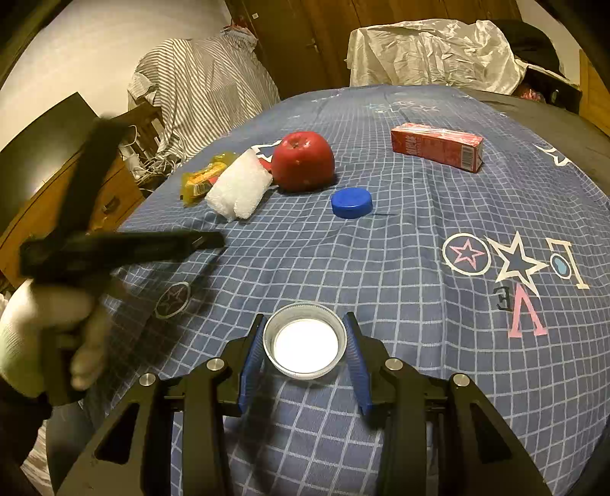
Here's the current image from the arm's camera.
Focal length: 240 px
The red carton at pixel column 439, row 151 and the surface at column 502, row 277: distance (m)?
approximately 0.197 m
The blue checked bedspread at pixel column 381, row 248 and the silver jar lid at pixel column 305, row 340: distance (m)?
approximately 0.087 m
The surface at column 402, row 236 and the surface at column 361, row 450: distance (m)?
approximately 0.143 m
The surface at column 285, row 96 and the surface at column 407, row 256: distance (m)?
approximately 2.654 m
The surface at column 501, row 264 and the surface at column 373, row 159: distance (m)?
approximately 0.214 m
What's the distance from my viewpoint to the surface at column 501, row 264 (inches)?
approximately 4.8 in
